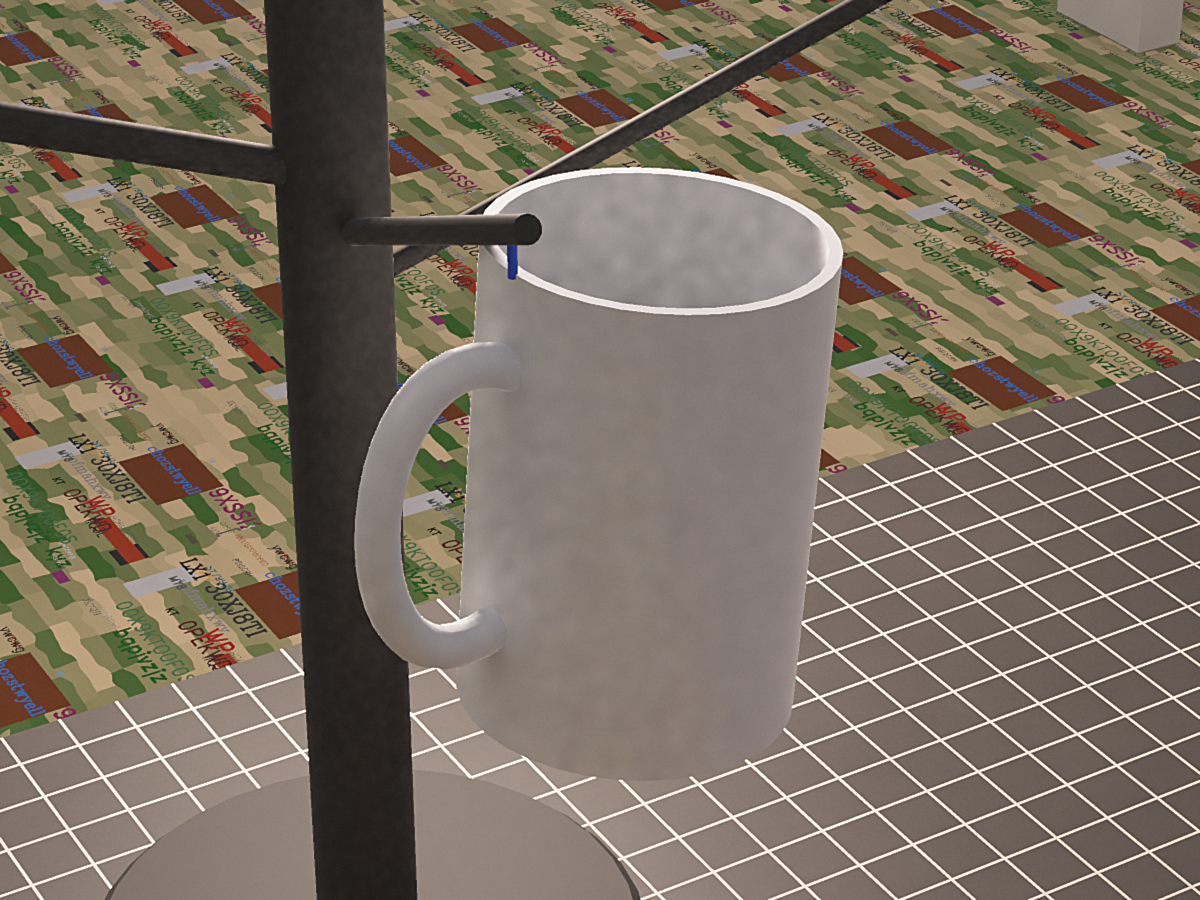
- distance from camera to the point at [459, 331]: 2.7 m
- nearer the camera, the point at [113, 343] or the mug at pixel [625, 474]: the mug at pixel [625, 474]
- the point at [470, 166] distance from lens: 3.0 m
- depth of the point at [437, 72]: 3.1 m
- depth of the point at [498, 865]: 0.9 m
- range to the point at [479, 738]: 1.0 m
